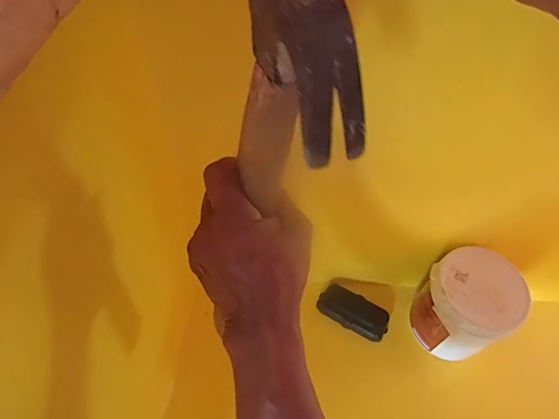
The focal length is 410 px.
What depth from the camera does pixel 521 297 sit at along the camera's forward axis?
1.632ft

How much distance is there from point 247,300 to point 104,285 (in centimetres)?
15.6

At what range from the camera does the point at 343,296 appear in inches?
24.56

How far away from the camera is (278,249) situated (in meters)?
0.276

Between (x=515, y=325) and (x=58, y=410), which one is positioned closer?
(x=58, y=410)

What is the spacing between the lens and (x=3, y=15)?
16.8cm

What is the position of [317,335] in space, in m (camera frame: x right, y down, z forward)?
(0.056, 0.187, 0.606)

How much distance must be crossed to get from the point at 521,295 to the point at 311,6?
48.4 centimetres

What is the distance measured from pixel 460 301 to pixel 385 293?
17.0 centimetres

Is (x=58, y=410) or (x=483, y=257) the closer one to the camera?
(x=58, y=410)

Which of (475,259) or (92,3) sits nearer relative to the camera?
(92,3)

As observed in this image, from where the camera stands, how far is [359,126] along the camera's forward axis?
17.7 cm

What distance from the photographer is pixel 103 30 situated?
0.331 m

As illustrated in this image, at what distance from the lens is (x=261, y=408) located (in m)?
0.280

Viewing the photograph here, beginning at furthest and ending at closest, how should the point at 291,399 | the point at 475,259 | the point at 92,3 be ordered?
the point at 475,259
the point at 92,3
the point at 291,399

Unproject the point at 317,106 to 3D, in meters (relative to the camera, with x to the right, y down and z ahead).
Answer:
(0.016, -0.042, 0.166)

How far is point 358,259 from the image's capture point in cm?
60.9

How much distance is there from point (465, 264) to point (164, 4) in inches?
17.83

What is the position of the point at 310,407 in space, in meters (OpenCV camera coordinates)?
(0.023, 0.146, 0.301)

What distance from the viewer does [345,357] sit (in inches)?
23.41

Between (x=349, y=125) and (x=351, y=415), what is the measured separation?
0.505m

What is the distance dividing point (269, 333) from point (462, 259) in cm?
35.0

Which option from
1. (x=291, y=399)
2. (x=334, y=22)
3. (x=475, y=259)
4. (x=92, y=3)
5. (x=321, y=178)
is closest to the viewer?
(x=334, y=22)
